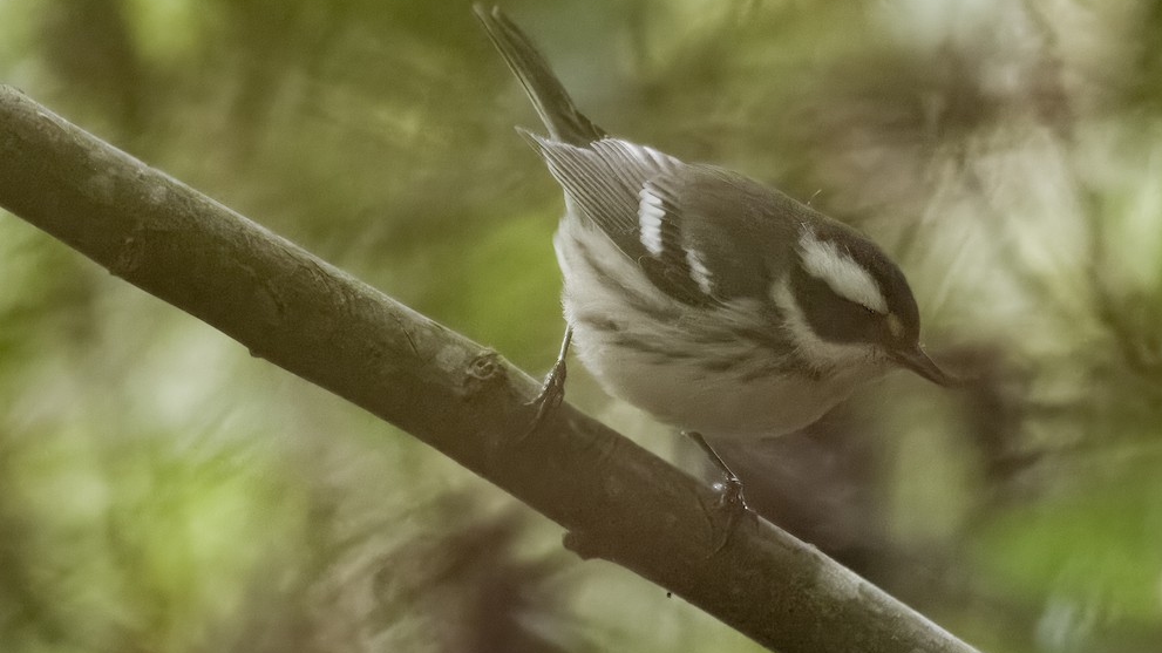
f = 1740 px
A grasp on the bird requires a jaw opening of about 0.058 m.
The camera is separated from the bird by 0.306 m.
